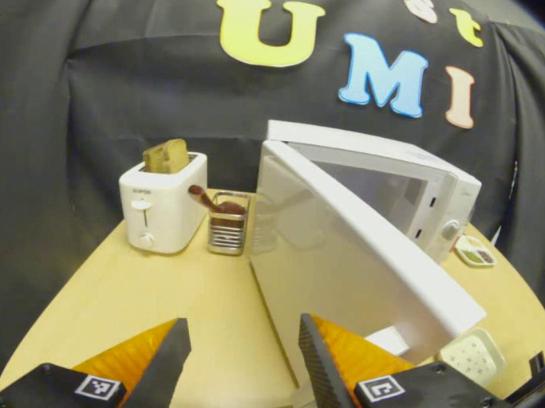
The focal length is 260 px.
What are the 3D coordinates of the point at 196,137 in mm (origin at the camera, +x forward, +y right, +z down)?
(749, -234, -241)

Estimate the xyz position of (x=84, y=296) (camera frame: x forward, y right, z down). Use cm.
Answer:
(30.9, -30.9, 17.3)

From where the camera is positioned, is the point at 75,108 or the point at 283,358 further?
the point at 75,108

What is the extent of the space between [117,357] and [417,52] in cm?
116.8

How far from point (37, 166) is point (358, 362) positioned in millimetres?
838

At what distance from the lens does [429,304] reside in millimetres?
102

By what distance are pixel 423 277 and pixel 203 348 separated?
0.987 ft

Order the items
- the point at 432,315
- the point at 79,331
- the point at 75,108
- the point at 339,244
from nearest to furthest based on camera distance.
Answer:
1. the point at 432,315
2. the point at 339,244
3. the point at 79,331
4. the point at 75,108

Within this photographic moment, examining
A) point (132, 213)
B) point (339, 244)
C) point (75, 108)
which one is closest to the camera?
point (339, 244)

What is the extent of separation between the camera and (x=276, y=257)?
0.33 metres

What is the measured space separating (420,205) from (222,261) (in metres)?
0.41

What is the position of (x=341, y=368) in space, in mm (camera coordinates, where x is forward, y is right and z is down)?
(84, 32, 78)

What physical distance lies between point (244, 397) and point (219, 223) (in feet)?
1.15

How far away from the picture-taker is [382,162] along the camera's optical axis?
396 millimetres

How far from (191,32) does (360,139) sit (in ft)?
2.06

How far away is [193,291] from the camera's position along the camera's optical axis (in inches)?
15.22

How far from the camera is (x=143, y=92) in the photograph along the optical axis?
647 millimetres

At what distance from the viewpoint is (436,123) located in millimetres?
844

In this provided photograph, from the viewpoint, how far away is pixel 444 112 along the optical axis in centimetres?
81.9

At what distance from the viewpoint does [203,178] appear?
0.57m

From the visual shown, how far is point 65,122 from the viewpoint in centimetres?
57.1

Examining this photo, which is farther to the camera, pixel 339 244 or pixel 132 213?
pixel 132 213

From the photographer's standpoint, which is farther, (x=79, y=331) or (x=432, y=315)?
(x=79, y=331)
